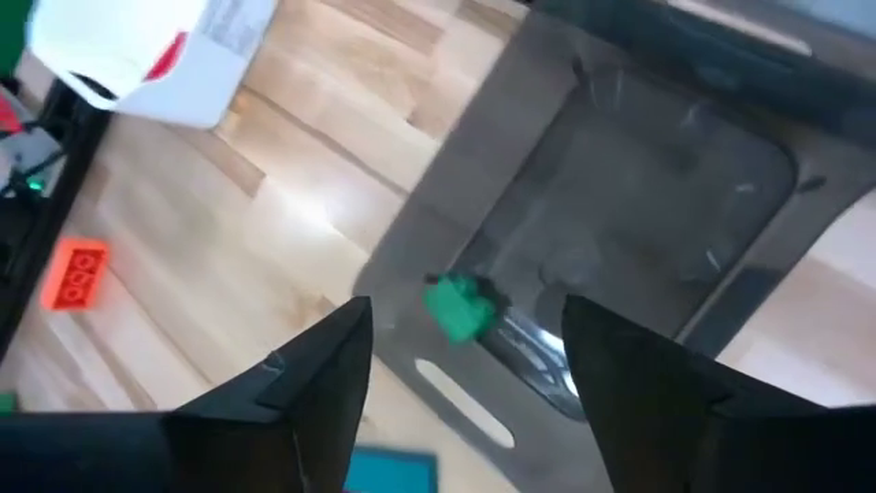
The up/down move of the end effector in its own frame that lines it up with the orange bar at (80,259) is 9.4 centimeters down.
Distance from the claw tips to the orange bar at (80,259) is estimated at 43.5 centimeters.
